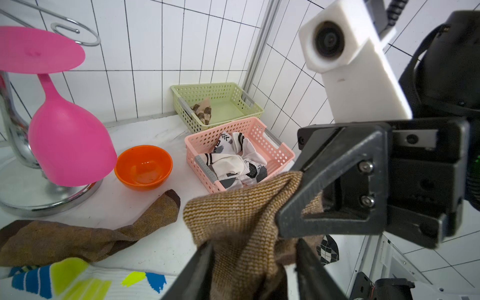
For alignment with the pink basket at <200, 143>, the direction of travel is left.
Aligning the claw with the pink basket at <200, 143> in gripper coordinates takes 13.8 cm to the left and 11.6 cm down.
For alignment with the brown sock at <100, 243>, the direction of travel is left.
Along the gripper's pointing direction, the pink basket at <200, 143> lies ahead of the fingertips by 38.7 cm.
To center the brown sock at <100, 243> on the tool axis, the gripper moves 25.1 cm to the left and 17.2 cm down.
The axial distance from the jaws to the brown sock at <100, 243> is 12.6 cm.
